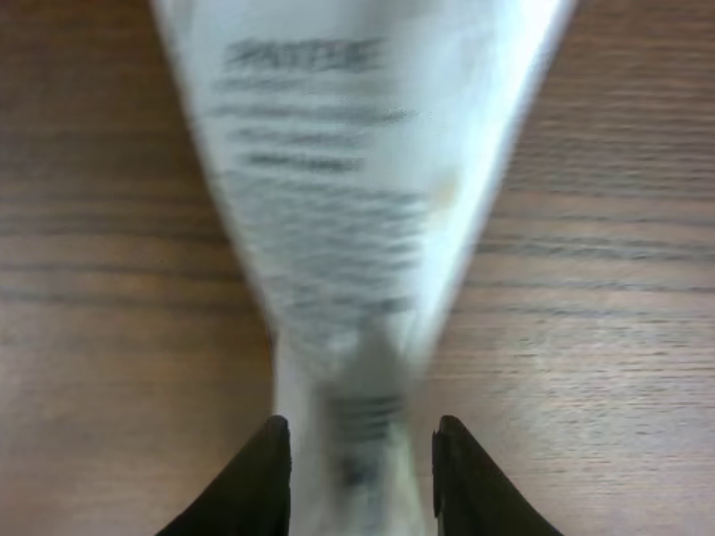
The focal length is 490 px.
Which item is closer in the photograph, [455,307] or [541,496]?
[455,307]

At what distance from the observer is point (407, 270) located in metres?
0.116

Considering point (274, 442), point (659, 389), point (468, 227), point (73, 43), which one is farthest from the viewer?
point (659, 389)

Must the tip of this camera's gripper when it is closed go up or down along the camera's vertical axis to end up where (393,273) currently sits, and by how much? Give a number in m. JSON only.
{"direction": "up", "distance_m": 0.033}

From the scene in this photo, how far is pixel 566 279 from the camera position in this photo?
0.443 ft

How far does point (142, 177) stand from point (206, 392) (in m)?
0.068

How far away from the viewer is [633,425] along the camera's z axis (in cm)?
16.3

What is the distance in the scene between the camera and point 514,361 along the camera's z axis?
0.148 metres

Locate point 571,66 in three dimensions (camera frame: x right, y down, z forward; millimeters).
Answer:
(49, -46, 109)

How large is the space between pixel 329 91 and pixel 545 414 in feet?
0.407

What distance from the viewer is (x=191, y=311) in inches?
5.30

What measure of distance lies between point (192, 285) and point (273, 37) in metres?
0.068

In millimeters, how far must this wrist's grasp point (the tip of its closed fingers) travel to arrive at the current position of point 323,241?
44

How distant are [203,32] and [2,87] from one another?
4.8 centimetres

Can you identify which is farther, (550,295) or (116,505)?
(116,505)

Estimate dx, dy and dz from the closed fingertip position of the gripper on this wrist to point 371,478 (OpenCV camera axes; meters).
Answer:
(0.004, 0.015, 0.019)

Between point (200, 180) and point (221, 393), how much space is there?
0.068 metres

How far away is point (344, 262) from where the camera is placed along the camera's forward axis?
0.113 meters

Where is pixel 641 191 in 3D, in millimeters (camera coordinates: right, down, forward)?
(73, -20, 124)

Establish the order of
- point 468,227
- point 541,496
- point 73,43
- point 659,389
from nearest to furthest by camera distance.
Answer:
point 73,43 < point 468,227 < point 659,389 < point 541,496

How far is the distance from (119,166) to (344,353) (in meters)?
0.071

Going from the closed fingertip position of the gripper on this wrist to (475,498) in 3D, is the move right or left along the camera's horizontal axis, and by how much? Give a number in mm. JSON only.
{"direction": "right", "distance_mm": 16}

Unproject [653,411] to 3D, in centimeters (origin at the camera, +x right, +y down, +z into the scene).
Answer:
(9.9, 4.8, 16.0)

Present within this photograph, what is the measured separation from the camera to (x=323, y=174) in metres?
0.105

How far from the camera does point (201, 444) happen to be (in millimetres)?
158

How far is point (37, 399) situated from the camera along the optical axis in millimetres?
146

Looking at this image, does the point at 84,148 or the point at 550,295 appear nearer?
the point at 84,148
